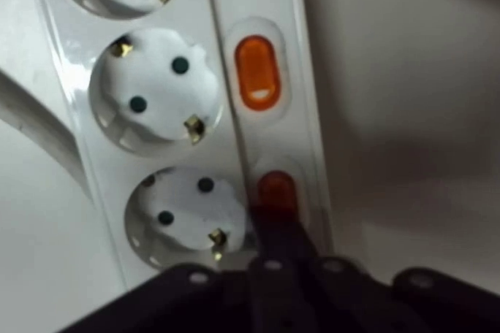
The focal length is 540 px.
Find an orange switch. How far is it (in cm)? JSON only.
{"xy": [257, 66], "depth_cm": 15.4}
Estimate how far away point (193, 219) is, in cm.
18.0
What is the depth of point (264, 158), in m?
0.17
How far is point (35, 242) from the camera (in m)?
0.22
